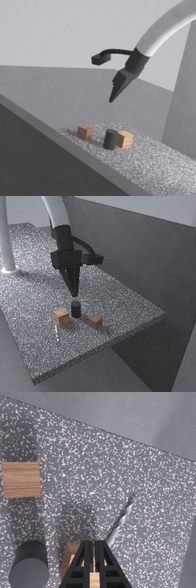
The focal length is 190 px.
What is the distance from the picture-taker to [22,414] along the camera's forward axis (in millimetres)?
217

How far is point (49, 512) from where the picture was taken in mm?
232

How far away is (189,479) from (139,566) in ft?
0.478

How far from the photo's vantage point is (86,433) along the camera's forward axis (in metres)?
0.239

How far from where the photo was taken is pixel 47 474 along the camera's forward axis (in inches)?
8.99

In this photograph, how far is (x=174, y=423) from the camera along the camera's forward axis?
1.264 metres

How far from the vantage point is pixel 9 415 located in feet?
0.698

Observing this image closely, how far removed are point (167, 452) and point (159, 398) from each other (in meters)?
1.120

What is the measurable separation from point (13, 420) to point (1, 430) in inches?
0.67

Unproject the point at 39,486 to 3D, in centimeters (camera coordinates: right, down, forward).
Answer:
(-6.0, -0.3, 19.3)

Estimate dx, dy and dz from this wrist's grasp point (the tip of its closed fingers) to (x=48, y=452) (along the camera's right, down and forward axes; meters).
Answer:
(-0.056, -0.078, 0.109)

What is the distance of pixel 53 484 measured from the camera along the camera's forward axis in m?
0.231

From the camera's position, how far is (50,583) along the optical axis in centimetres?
23.6

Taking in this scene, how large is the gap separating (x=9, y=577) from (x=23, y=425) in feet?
0.524

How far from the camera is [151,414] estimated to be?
3.972ft

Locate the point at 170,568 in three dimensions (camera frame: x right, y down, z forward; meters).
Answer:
(0.107, 0.117, 0.287)

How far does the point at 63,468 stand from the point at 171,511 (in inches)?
6.56

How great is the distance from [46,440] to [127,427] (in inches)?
40.43

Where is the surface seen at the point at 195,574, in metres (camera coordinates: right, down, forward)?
(0.304, 0.264, 0.606)
